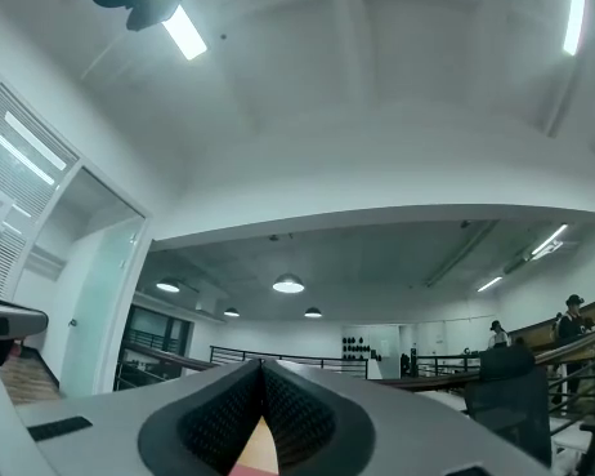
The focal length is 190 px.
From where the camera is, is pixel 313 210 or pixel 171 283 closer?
pixel 313 210

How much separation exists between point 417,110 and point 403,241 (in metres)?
2.47

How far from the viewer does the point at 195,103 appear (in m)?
2.09

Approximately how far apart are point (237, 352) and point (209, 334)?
127.8 centimetres

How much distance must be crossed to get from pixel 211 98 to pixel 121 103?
118.3 centimetres

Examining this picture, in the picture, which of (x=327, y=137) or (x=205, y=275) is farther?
(x=205, y=275)

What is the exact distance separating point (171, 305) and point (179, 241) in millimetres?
3601

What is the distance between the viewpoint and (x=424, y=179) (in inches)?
62.93

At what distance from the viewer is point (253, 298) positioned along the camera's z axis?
598.4 centimetres

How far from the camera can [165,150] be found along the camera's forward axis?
2.34 metres

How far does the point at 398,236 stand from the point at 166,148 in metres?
4.30

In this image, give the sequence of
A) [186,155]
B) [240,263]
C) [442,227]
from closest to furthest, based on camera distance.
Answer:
[186,155] < [442,227] < [240,263]

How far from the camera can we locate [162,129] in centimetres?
225.2

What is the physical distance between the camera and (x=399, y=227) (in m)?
3.55

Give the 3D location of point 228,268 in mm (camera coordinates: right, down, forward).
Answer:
(-1767, 784, 4743)

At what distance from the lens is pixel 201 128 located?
2.36 m

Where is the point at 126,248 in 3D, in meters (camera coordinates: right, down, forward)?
(-1.885, 0.062, 1.669)

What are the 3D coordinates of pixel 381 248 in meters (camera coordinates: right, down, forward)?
(1.782, 0.189, 4.054)

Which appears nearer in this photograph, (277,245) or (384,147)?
(384,147)

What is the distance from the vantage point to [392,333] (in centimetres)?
555.8

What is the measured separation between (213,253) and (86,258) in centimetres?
263.2

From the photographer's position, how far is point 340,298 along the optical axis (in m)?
5.63

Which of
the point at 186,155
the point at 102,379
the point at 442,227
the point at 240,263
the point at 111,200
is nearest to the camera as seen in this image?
the point at 102,379
